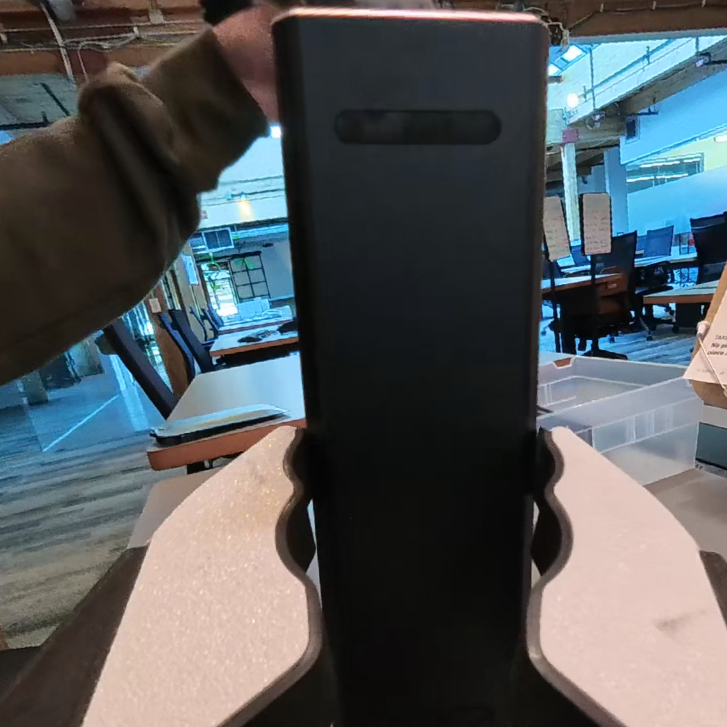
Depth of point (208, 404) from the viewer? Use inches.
approximately 50.4 in

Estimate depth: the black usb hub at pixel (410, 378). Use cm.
approximately 11.8 cm

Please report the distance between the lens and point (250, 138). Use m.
approximately 0.506 m

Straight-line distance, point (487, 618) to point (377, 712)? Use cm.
approximately 3.7 cm

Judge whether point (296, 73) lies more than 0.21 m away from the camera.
no

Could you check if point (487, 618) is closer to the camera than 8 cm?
no

